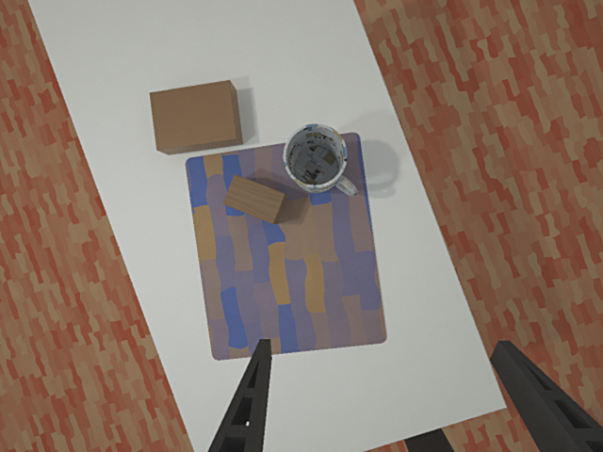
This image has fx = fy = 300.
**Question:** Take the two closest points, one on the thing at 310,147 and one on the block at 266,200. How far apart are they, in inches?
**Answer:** ~1 inch

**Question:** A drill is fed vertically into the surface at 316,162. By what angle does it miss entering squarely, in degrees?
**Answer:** ~0 deg

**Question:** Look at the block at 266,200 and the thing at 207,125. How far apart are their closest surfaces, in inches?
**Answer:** ~2 inches

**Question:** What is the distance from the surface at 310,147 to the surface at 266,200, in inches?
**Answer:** ~5 inches

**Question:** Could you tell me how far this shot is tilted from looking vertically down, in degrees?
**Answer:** ~4 deg

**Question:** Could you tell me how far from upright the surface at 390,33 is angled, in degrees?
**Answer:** ~90 deg

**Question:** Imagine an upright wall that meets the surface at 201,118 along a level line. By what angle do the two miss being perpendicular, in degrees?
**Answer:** ~0 deg

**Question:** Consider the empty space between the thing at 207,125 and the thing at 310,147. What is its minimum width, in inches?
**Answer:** ~4 inches

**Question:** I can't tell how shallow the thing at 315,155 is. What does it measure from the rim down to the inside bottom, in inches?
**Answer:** ~4 inches

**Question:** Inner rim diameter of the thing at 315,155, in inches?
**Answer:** ~3 inches

